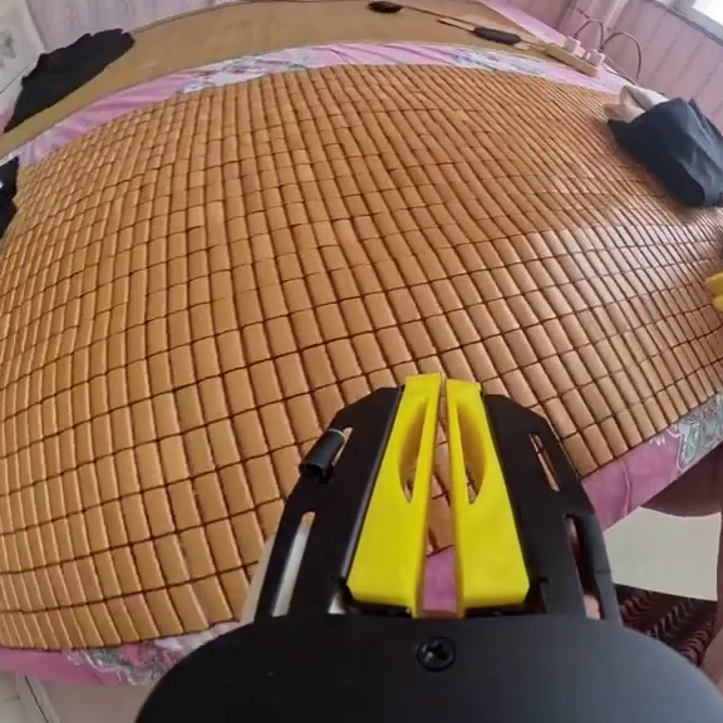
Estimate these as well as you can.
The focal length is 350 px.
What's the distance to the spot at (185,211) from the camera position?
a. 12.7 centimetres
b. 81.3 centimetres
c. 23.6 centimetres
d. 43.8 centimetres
d.
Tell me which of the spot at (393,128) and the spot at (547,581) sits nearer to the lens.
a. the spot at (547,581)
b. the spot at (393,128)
a.
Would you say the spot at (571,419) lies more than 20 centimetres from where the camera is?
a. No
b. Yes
b.
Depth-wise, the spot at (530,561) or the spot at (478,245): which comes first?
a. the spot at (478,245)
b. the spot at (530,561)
b.
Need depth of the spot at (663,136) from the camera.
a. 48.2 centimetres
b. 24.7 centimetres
a.
